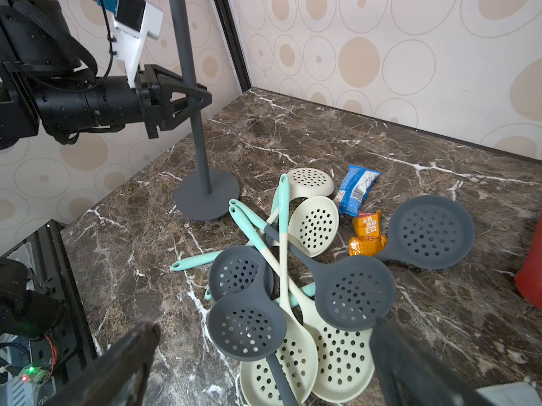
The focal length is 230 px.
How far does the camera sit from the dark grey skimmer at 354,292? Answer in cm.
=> about 30.4cm
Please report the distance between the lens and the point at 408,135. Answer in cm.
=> about 50.1cm
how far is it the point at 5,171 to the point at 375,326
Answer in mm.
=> about 787mm
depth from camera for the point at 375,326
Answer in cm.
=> about 9.6cm
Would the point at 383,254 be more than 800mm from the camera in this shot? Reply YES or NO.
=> NO
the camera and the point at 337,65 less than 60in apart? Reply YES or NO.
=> YES
